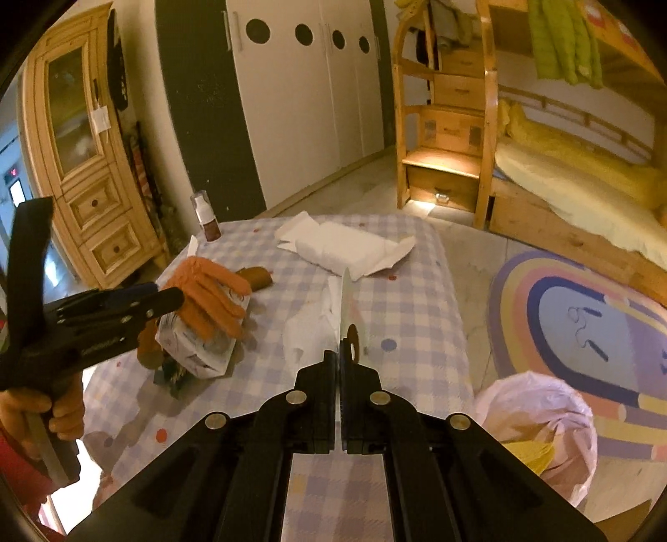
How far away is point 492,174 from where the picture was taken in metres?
0.945

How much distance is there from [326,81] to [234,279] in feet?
5.717

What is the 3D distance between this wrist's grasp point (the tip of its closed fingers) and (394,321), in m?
0.140

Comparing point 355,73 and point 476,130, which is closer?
point 476,130

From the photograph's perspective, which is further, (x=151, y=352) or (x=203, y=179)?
(x=203, y=179)

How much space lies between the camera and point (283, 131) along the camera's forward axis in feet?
4.134

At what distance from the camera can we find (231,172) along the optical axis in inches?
43.37

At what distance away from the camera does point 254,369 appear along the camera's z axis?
23.0 cm

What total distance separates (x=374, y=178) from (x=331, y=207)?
22.16 inches

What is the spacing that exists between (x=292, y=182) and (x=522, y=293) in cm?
136.5

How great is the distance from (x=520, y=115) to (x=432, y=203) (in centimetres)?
123.0

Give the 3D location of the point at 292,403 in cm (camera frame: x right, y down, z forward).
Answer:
(-1.4, 3.8, 7.4)

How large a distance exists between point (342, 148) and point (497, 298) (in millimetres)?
1536

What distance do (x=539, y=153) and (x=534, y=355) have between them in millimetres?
1332

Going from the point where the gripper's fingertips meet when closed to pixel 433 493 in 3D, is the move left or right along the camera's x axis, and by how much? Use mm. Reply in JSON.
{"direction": "right", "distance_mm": 21}

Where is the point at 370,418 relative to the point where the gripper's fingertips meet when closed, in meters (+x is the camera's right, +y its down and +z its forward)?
(0.010, 0.006, -0.056)

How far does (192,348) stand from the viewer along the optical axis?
7.45 inches

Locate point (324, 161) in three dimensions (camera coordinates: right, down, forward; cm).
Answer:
(-8.6, -85.0, 164.6)

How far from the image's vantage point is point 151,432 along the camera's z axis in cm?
17.2

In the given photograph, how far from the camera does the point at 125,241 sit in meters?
0.888

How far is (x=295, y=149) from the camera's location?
138.8cm

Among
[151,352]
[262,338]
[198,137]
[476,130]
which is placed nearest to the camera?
[151,352]

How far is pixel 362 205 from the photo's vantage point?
1.449 metres

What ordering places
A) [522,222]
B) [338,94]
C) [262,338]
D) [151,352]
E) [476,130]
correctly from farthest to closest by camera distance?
[338,94]
[476,130]
[522,222]
[262,338]
[151,352]

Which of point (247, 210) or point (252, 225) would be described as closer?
point (252, 225)

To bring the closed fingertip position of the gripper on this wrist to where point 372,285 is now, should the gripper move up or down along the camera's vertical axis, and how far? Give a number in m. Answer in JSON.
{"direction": "up", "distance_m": 0.035}

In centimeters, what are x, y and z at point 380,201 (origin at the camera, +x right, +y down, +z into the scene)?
(26.0, -49.6, 147.3)
